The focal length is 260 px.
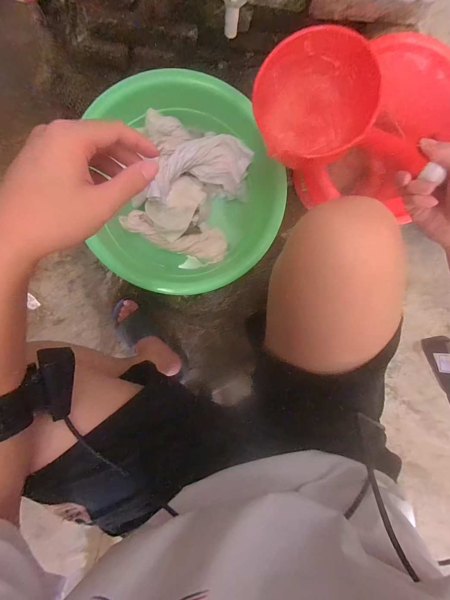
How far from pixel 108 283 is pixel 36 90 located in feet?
1.520

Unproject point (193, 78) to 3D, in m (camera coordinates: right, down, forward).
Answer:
(-0.067, -0.475, 0.562)

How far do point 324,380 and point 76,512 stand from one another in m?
0.366

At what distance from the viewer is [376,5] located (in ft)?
1.714

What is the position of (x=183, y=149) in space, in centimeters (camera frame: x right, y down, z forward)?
(-9.2, -33.2, 57.6)

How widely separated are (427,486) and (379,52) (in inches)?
44.85

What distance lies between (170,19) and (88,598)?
2.994ft

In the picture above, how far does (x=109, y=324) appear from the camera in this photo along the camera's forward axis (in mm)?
725

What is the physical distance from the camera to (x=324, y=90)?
1.260ft

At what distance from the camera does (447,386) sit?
325mm

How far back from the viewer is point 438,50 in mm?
444

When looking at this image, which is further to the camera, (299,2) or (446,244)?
(299,2)

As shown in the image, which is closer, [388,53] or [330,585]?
[330,585]

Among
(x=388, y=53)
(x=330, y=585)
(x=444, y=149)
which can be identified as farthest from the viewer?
(x=388, y=53)

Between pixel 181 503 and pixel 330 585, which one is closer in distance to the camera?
pixel 330 585

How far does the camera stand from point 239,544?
0.230 m

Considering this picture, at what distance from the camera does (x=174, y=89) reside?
56.7 cm

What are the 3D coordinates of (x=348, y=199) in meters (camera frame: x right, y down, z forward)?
(0.119, -0.097, 0.252)

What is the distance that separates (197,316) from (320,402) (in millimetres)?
421

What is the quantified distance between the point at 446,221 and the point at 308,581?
377mm

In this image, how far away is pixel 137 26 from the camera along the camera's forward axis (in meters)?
0.583

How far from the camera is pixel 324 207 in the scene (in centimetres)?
26.6

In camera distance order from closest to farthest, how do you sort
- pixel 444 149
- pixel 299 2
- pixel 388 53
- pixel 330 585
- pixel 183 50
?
pixel 330 585 → pixel 444 149 → pixel 388 53 → pixel 299 2 → pixel 183 50
